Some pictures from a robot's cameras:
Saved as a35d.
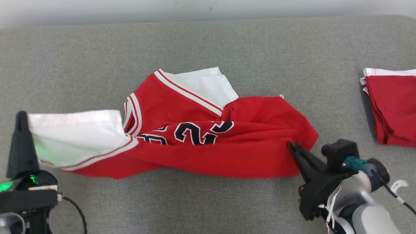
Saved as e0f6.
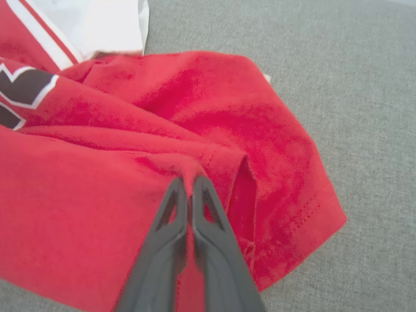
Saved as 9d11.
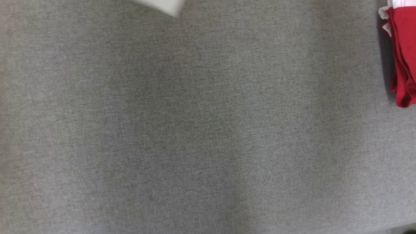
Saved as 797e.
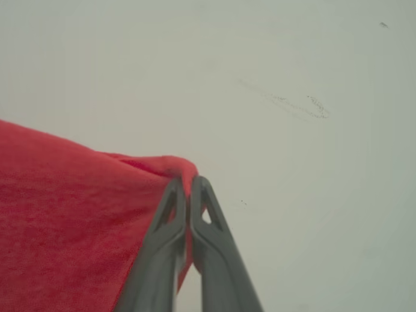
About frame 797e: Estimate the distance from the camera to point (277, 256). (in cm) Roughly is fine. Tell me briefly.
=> 31 cm or so.
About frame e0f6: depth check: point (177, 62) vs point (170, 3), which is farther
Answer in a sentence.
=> Point (170, 3) is further.
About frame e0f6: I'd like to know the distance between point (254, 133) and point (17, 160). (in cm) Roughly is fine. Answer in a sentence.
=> The distance is about 12 cm.
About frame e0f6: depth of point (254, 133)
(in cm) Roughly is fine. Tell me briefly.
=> 16 cm from the camera.
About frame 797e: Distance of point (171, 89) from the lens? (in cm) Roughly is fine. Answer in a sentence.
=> Its depth is about 32 cm.
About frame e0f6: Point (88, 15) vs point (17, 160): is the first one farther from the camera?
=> yep
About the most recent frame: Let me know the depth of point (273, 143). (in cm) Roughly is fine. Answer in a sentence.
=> It's about 31 cm away.
